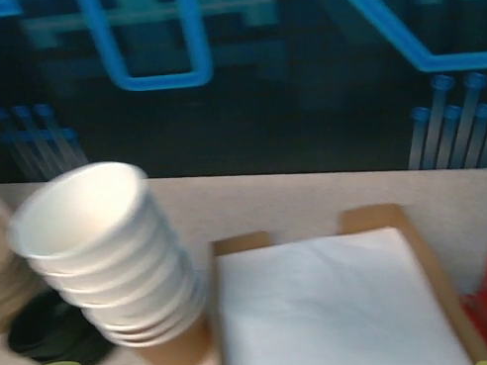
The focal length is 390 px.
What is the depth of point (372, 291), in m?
0.38
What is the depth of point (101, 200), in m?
0.30
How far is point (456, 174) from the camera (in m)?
0.52
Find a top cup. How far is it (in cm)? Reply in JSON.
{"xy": [92, 209], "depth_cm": 29.8}
